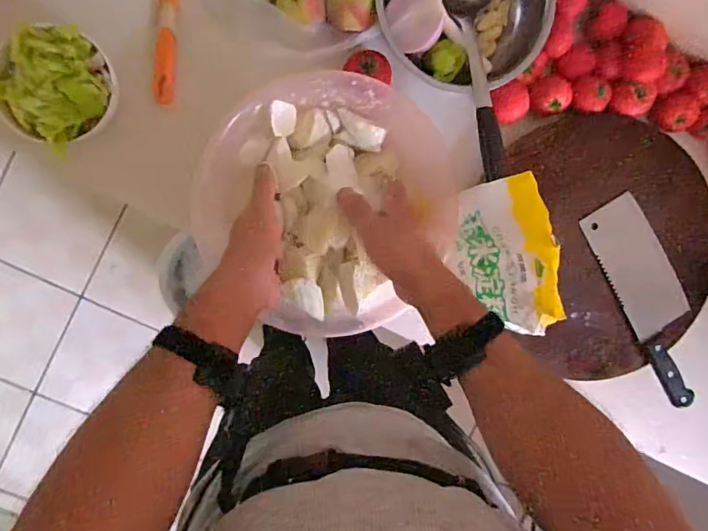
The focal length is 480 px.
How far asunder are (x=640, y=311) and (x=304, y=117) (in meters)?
0.501

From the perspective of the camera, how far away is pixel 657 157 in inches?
25.41

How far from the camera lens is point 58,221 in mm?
1316

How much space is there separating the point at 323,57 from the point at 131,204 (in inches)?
37.53

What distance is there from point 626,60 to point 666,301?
12.44 inches

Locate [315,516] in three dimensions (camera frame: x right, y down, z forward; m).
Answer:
(-0.026, 0.171, 0.332)

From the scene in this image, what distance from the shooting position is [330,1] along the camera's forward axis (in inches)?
21.21

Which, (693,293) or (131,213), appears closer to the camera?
(693,293)

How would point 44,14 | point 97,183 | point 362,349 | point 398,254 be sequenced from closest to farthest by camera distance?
1. point 398,254
2. point 362,349
3. point 44,14
4. point 97,183

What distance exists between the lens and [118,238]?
135.1cm

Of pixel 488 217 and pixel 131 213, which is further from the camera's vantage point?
pixel 131 213

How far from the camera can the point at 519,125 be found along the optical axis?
600 millimetres

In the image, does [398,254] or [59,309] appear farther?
[59,309]

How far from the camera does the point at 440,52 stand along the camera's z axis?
1.895 ft

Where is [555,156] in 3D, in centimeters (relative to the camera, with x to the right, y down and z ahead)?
(25.6, -13.9, 60.7)

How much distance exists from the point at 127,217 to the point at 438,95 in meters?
1.050

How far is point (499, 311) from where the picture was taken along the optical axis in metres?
0.532

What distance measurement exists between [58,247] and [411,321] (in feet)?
3.912

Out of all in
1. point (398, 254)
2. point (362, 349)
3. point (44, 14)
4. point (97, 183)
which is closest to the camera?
point (398, 254)

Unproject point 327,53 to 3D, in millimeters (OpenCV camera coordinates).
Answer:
(-31, -247, 557)

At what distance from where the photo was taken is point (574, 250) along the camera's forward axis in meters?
0.631

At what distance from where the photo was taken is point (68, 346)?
139.2cm

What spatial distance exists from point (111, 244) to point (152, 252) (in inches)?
4.28
